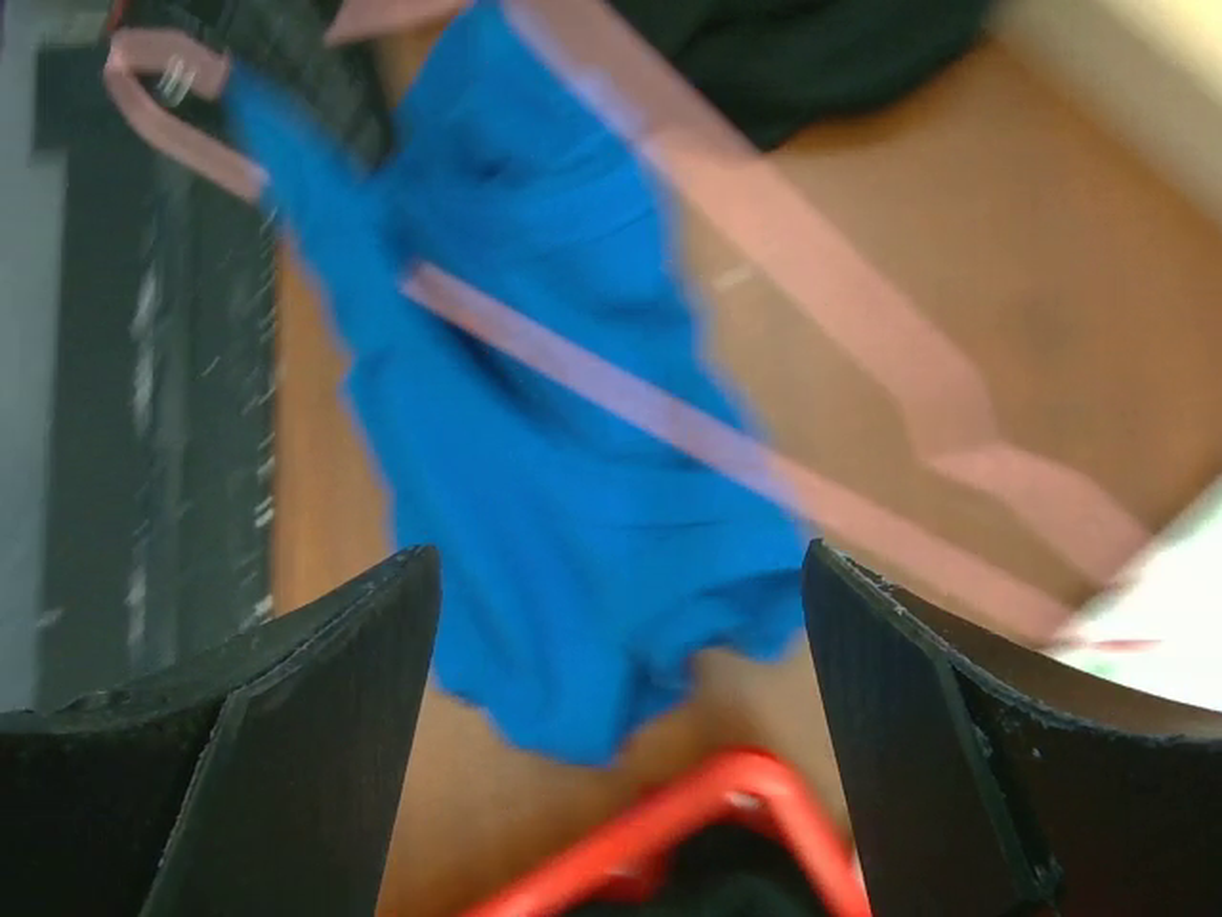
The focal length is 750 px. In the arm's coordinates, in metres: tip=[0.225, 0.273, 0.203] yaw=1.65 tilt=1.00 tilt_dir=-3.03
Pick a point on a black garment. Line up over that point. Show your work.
Black garment: at (783, 65)
Spot straight below the gripper: (646, 561)
Gap right in the image ~ 0.064 m
Gap up in the image ~ 0.228 m
Image right, in the arm's axes = (cos(yaw), sin(yaw)) = (cos(1.65), sin(1.65)) = (-0.079, 0.997)
Image up, in the arm's axes = (-sin(yaw), cos(yaw)) = (-0.997, -0.079)
Move = gap right * image right + gap up * image up = 0.064 * (-0.079, 0.997) + 0.228 * (-0.997, -0.079) = (-0.232, 0.046) m
Goal = tip + move = (0.225, 0.273) + (-0.232, 0.046) = (-0.007, 0.319) m
Distance to move = sqrt((-0.232)**2 + 0.046**2) = 0.237 m
Lined up already (within 0.02 m)? 0.237 >= 0.02, so no
